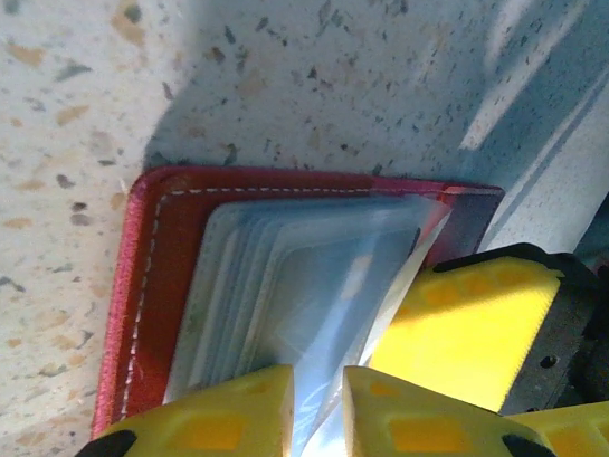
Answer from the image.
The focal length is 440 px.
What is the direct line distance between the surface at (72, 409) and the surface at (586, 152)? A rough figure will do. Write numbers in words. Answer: three hundred thirty-one millimetres
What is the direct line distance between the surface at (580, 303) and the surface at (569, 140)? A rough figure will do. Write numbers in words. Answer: one hundred forty-four millimetres
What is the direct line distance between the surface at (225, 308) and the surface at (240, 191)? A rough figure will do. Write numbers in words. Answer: twenty millimetres
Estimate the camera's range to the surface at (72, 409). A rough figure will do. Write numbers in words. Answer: seventy-two millimetres
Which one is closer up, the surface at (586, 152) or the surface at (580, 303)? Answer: the surface at (580, 303)
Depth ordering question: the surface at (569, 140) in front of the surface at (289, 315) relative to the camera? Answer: nope
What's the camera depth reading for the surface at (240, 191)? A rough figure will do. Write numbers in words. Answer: seventy-two millimetres
